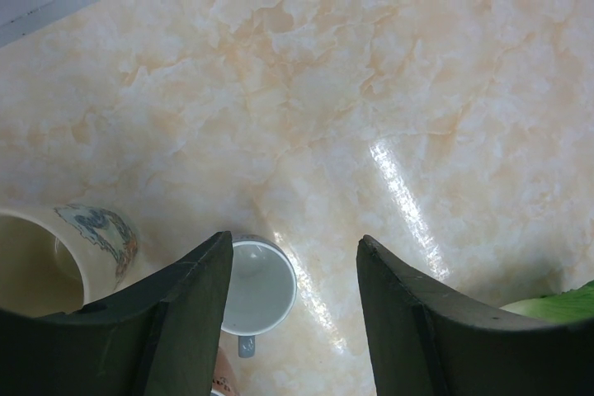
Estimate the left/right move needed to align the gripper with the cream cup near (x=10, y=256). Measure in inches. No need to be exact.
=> Left by 8 in.
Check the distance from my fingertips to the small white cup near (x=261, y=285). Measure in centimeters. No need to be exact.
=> 13 cm.
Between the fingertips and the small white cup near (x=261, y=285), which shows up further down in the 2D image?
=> The small white cup near (x=261, y=285).
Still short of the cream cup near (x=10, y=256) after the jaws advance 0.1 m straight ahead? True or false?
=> False.
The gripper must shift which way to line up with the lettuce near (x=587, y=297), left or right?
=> Right.
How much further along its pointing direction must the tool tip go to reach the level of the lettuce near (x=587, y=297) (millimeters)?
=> 53 mm.
